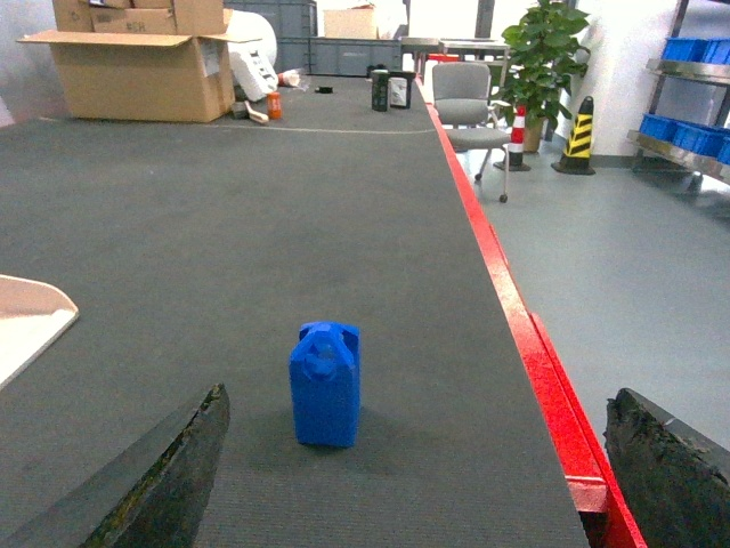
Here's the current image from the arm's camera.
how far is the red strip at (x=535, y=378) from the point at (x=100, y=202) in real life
79.4 centimetres
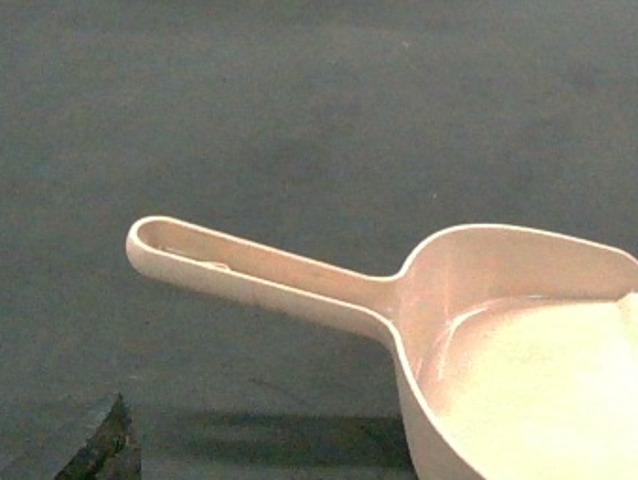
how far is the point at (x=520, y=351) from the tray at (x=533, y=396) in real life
3.5 centimetres
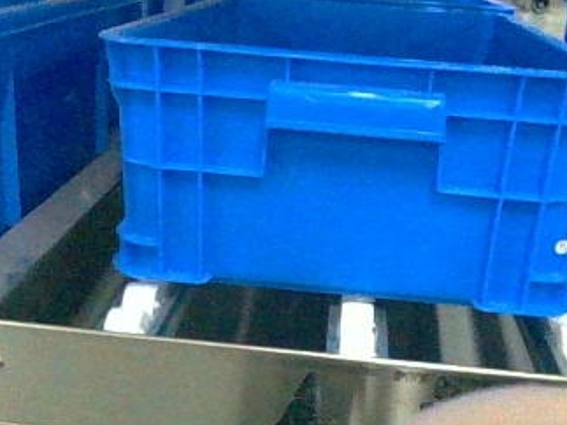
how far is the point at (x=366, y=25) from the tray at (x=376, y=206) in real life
43.2 centimetres
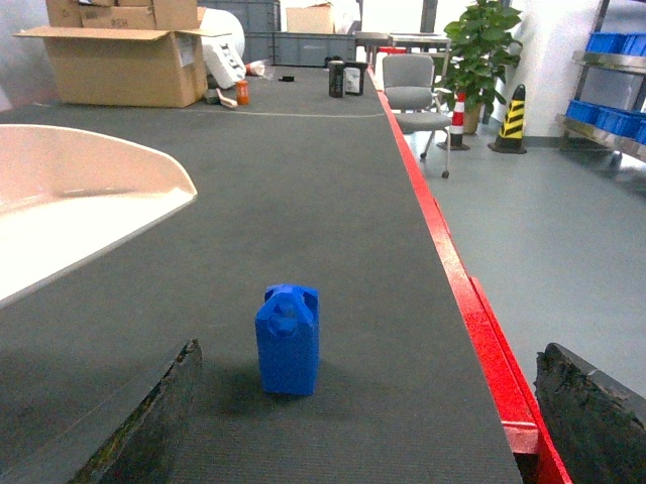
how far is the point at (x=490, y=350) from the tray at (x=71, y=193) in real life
42.8 centimetres
